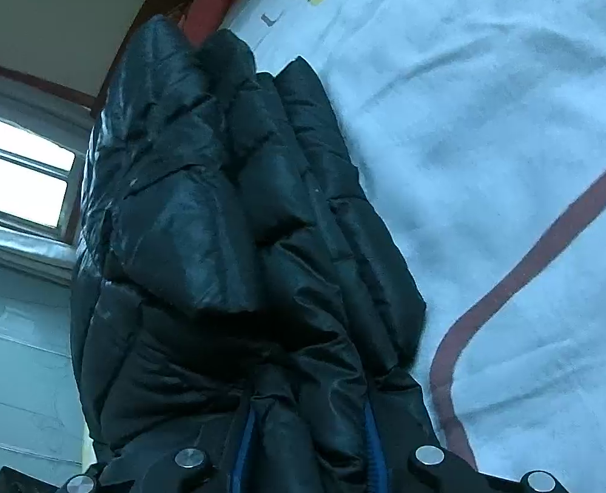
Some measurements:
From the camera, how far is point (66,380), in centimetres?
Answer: Depth: 186.4 centimetres.
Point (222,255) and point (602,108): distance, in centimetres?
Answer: Estimated: 12.0 centimetres.
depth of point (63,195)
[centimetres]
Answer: 210.0 centimetres, roughly.
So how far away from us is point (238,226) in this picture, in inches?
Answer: Around 4.7 inches.
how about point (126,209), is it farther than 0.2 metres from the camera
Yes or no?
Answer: No
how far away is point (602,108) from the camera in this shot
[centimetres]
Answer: Roughly 7.4 centimetres from the viewpoint.
